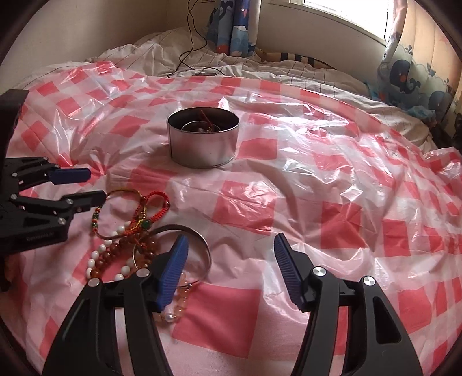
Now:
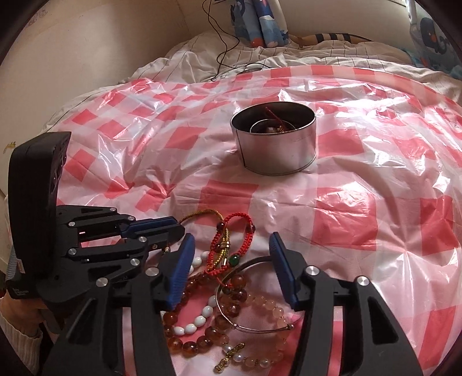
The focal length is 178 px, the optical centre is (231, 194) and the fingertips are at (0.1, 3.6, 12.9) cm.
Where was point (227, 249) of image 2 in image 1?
[144, 218]
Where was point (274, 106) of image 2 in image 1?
[209, 110]
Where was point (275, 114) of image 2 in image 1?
[207, 118]
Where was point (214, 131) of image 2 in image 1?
[154, 124]
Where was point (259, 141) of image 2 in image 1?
[186, 138]
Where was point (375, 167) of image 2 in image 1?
[282, 171]
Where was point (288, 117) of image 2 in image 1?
[218, 122]
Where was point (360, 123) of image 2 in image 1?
[284, 136]
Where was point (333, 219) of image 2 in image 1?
[233, 205]
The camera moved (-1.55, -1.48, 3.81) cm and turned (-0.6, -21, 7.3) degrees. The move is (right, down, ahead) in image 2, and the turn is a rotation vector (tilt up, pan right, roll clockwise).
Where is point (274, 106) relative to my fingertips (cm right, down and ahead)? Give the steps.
Same point in image 1: (209, 110)
Lens distortion: too large to triangulate
Depth: about 21.5 cm
Right of the camera: about 5.8 cm
Down from the camera: about -11.9 cm
From the fingertips = (right, down, depth) - fingertips = (5.8, -11.9, 21.5) - (0.1, 3.6, 12.9) = (5.7, -15.5, 8.6) cm
If I closed now, would that point be between the fingertips? no
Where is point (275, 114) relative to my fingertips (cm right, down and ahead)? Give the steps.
Same point in image 1: (207, 118)
Lens distortion: too large to triangulate
Depth: about 21.6 cm
Right of the camera: about 5.8 cm
Down from the camera: about -10.6 cm
From the fingertips = (right, down, depth) - fingertips = (5.8, -10.6, 21.6) - (0.1, 3.6, 12.9) = (5.7, -14.2, 8.7) cm
If I closed now, would that point be between the fingertips? no
